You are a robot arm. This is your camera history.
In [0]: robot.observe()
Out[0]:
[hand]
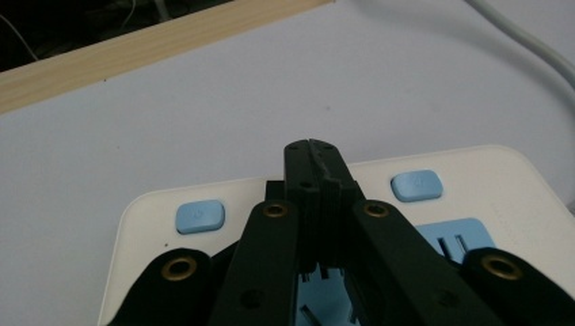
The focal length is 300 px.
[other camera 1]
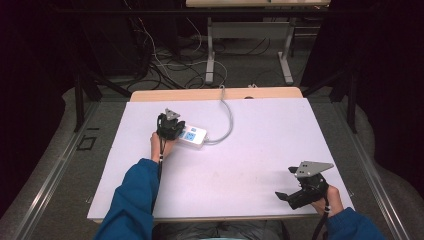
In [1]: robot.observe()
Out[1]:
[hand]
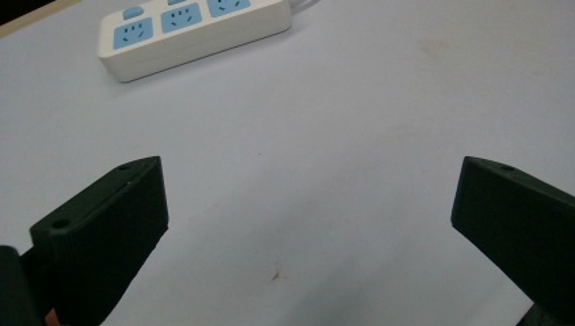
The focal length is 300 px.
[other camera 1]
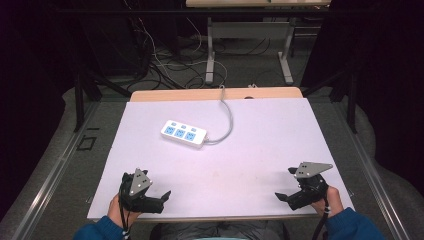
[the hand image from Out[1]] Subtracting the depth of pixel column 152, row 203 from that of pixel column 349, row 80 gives 0.137m.
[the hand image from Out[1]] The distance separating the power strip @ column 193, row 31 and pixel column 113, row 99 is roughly 0.089m.
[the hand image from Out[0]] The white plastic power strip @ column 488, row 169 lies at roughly 0.117m from the camera.
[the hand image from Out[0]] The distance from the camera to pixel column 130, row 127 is 0.185m.
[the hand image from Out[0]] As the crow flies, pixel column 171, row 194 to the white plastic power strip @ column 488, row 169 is 0.128m.
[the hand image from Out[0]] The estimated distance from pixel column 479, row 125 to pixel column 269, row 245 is 0.160m.
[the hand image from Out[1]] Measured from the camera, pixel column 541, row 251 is 0.067m away.
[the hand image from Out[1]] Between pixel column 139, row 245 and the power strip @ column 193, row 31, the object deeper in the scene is the power strip @ column 193, row 31.
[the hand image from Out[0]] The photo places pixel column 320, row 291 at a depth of 0.088m.
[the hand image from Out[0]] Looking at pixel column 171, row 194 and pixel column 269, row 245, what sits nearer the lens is pixel column 269, row 245.
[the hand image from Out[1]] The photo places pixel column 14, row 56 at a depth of 0.311m.
